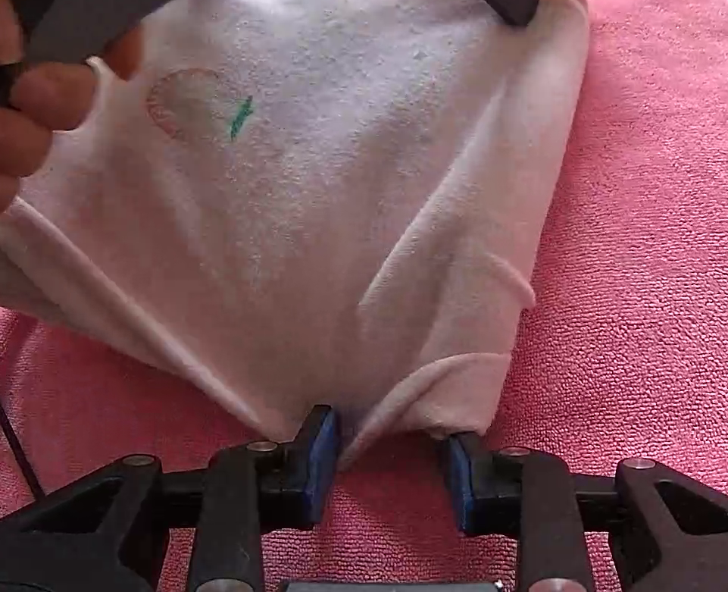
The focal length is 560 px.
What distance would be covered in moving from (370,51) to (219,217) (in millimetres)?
67

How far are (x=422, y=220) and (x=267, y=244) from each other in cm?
4.3

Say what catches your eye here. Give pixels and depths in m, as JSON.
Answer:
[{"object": "garment", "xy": [306, 165], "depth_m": 0.156}]

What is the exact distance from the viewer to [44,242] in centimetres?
17.1

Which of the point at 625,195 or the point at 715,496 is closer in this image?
the point at 715,496

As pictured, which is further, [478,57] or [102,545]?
[478,57]

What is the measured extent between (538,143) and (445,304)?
5.4 cm

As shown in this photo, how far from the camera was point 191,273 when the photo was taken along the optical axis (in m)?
0.160

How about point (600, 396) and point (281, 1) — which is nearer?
point (600, 396)

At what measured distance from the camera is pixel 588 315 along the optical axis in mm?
160

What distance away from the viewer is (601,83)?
191mm

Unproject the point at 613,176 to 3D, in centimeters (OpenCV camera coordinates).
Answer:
(8.3, -4.0, 17.5)

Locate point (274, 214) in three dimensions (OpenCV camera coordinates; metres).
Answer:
(-0.025, -0.022, 0.155)

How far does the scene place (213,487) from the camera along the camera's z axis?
0.273 feet

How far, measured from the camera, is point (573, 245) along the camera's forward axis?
0.170 m

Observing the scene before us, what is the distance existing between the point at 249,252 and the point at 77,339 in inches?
3.95

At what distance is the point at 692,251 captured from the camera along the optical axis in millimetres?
157

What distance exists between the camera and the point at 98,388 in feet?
0.637
